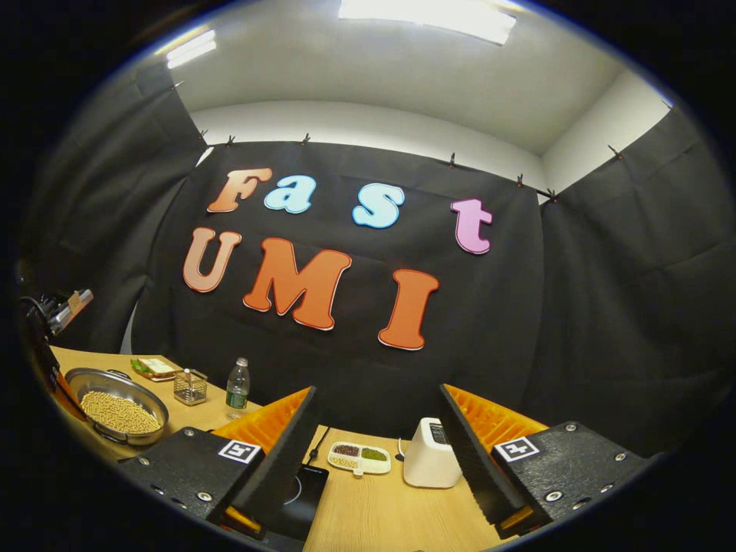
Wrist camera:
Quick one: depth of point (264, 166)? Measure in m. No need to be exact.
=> 0.93 metres
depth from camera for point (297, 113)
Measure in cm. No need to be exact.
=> 190 centimetres
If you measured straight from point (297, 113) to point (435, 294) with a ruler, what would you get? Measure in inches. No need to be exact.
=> 96 inches
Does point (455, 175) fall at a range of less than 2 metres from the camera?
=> yes
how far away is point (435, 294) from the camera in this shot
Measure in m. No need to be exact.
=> 0.76 metres
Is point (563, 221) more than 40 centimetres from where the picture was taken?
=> yes
